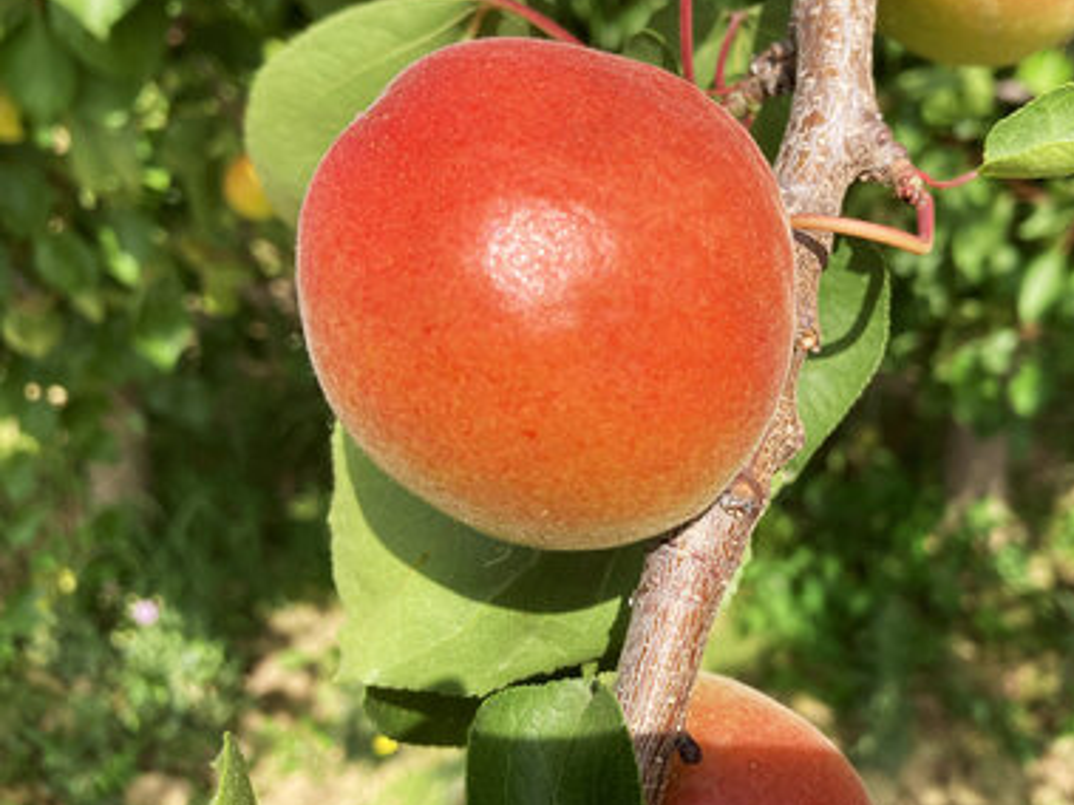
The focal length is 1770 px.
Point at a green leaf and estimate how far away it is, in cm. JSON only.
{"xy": [460, 593], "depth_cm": 19.6}
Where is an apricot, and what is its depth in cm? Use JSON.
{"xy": [548, 290], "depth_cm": 16.2}
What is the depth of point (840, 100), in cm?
18.6
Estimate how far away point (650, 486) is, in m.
0.17
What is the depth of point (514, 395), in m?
0.16
